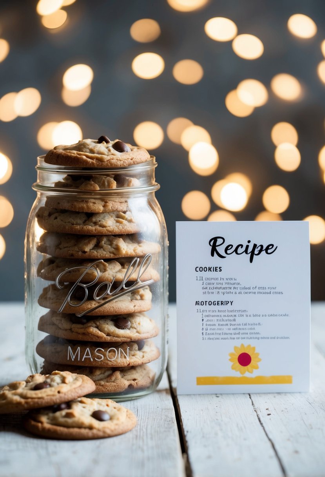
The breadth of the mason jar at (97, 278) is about 3.9 inches.
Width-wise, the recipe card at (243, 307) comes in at 3.8 inches.
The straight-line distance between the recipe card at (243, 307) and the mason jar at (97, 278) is 4.5 inches.
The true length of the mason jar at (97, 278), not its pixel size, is 6.4 inches.
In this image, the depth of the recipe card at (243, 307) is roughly 24.0 inches.
